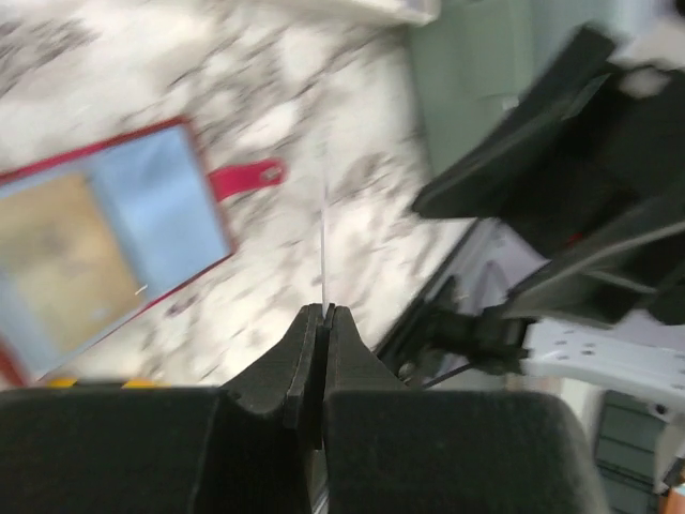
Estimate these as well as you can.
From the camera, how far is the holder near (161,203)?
25.8 cm

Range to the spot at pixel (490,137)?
18.6 cm

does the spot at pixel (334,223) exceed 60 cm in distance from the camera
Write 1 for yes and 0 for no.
0

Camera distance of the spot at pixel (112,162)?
23.4 cm

